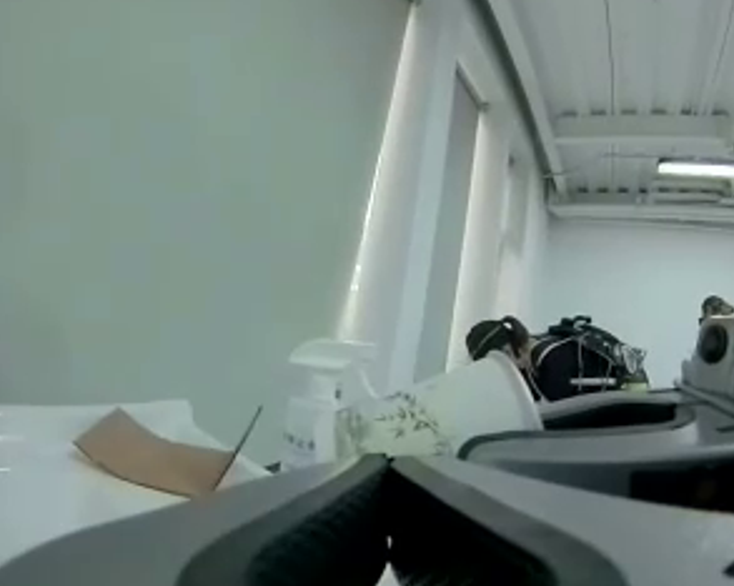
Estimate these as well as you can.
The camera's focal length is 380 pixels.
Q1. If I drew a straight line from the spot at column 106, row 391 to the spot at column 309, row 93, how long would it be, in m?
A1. 1.050 metres

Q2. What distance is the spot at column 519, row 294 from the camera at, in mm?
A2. 2983 millimetres

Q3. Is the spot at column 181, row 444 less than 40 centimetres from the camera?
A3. No

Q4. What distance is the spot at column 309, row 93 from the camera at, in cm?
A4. 115.8 centimetres

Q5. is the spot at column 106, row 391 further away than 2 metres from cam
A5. No

